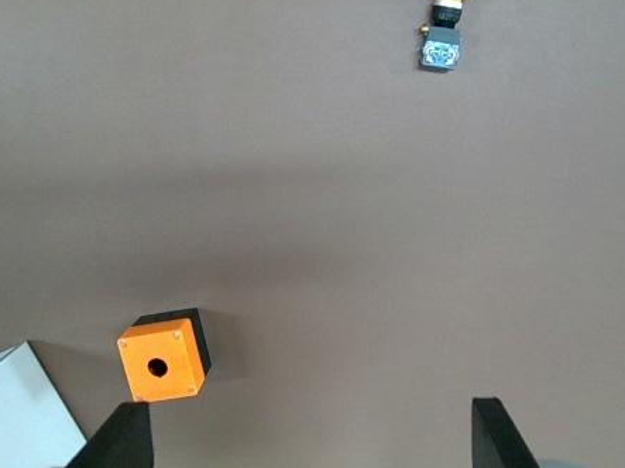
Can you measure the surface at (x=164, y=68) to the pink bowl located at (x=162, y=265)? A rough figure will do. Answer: There isn't a pink bowl in this view.
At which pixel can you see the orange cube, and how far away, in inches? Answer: (x=164, y=360), 23 inches
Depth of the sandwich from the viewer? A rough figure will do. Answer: This photo doesn't show any sandwich.
